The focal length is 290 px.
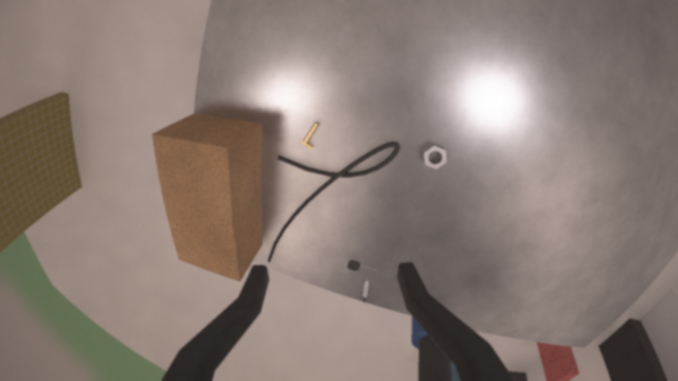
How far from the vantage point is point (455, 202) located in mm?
354

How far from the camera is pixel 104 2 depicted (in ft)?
2.704

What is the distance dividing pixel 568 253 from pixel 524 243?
100mm

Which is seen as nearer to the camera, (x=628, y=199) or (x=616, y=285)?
(x=628, y=199)

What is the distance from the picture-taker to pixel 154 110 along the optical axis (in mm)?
1069

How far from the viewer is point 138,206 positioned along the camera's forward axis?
4.597 feet

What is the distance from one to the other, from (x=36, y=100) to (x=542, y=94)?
274.0 centimetres

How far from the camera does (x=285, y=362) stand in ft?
6.414

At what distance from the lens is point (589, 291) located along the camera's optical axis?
15.19 inches

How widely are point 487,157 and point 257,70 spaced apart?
0.982 ft

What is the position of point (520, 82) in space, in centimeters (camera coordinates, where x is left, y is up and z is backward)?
(-20.7, 12.4, -26.4)

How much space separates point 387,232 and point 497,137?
19.7 centimetres

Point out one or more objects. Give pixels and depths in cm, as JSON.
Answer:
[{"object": "nut", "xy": [438, 161], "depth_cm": 32.4}, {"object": "box", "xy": [212, 191], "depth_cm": 30.4}, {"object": "plug", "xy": [366, 290], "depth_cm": 45.2}, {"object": "hex key", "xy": [309, 135], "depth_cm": 34.0}]

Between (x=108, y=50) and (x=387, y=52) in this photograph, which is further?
(x=108, y=50)

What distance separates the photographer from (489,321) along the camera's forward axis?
458mm

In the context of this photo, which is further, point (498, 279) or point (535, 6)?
point (498, 279)

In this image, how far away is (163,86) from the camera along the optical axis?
1003 millimetres

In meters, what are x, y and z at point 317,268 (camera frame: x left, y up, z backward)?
(0.036, -0.128, -0.456)
